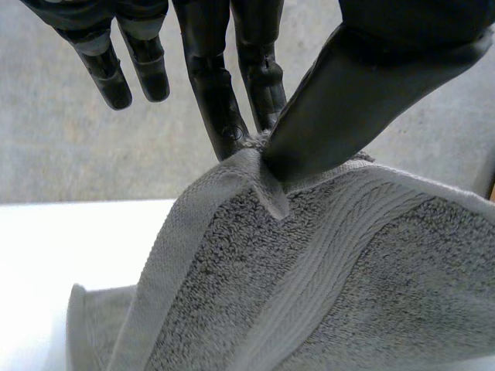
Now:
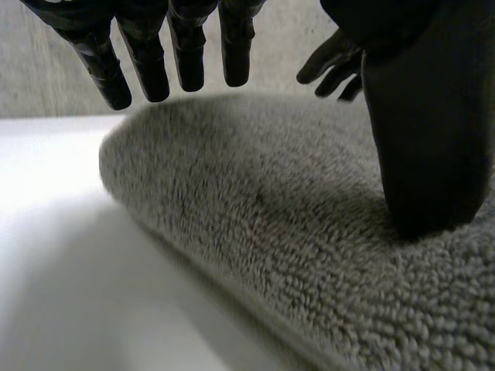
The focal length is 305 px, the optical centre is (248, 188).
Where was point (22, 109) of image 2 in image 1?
[205, 151]
